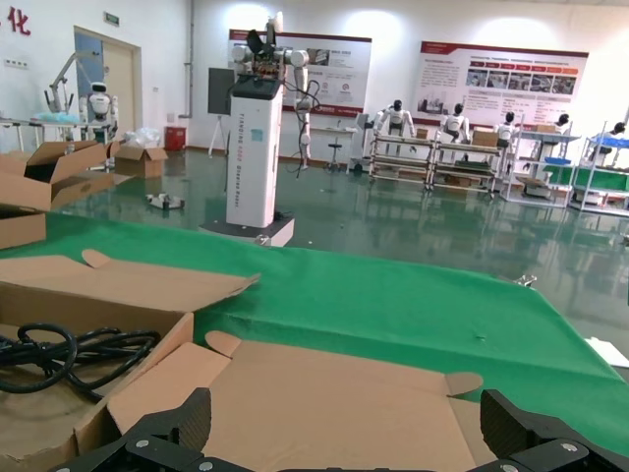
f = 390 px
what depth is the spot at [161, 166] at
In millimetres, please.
5717 mm
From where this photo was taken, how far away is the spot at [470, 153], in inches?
245.1 in
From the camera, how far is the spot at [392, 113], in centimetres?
637.2 cm
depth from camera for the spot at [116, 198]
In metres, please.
4.193 m
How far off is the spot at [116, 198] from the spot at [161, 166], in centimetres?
165.3 cm
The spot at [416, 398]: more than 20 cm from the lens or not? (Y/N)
Y
